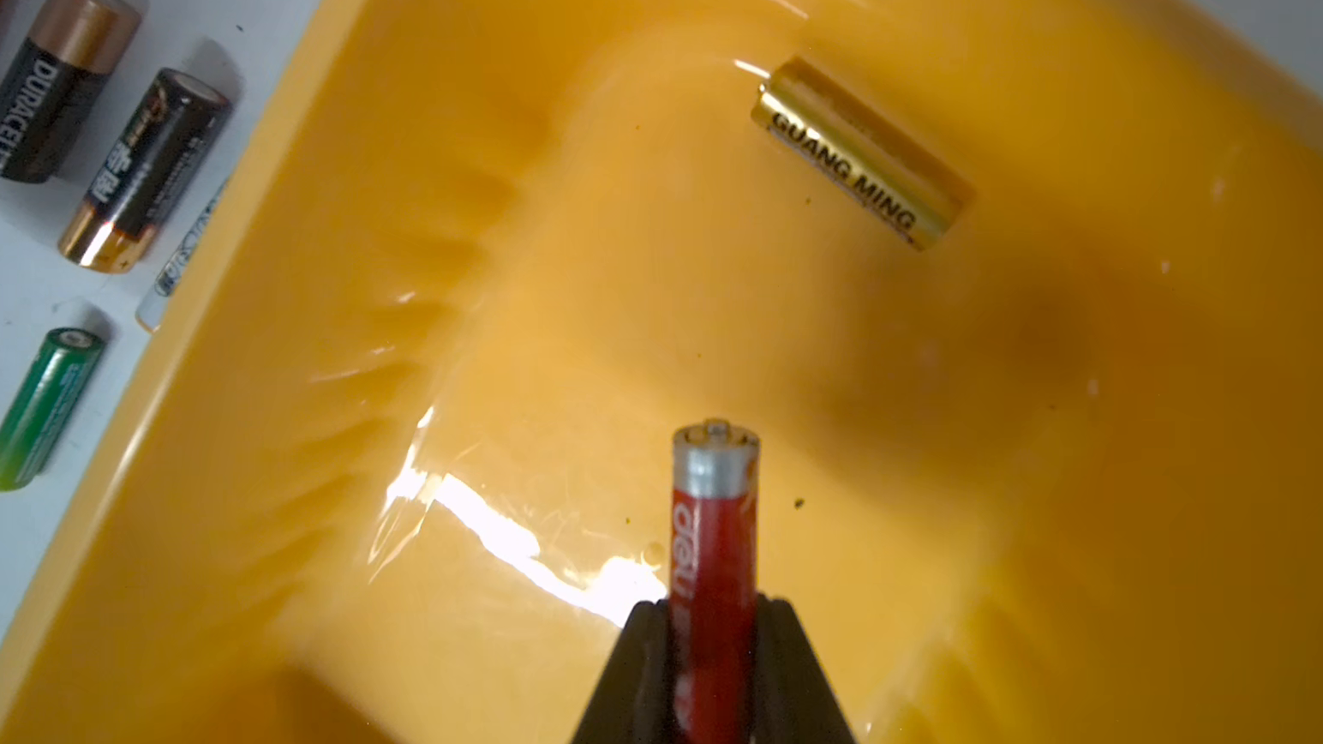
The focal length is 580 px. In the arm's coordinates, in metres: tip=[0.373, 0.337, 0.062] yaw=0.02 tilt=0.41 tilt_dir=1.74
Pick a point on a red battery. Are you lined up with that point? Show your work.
Red battery: at (713, 555)
Where the gripper would land: (703, 630)
Gap right in the image ≈ 0.002 m
Gap up in the image ≈ 0.018 m
Image right, in the arm's axes = (cos(yaw), sin(yaw)) = (cos(0.02), sin(0.02)) = (1.000, 0.020)
Image up, in the arm's axes = (-sin(yaw), cos(yaw)) = (-0.020, 1.000)
Move = gap right * image right + gap up * image up = 0.002 * (1.000, 0.020) + 0.018 * (-0.020, 1.000) = (0.002, 0.018) m
New position = tip + move = (0.373, 0.337) + (0.002, 0.018) = (0.375, 0.355) m
Distance to move = sqrt(0.002^2 + 0.018^2) = 0.018 m
Lined up (within 0.02 m)? 0.018 < 0.02, so yes
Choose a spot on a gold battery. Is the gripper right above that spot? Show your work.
Gold battery: at (859, 152)
Where the gripper would land: (703, 630)
Gap right in the image ≈ 0.031 m
Gap up in the image ≈ 0.078 m
Image right, in the arm's axes = (cos(yaw), sin(yaw)) = (cos(0.02), sin(0.02)) = (1.000, 0.020)
Image up, in the arm's axes = (-sin(yaw), cos(yaw)) = (-0.020, 1.000)
Move = gap right * image right + gap up * image up = 0.031 * (1.000, 0.020) + 0.078 * (-0.020, 1.000) = (0.029, 0.079) m
New position = tip + move = (0.373, 0.337) + (0.029, 0.079) = (0.402, 0.416) m
Distance to move = sqrt(0.029^2 + 0.079^2) = 0.084 m
Lined up (within 0.02 m)? 0.084 >= 0.02, so no
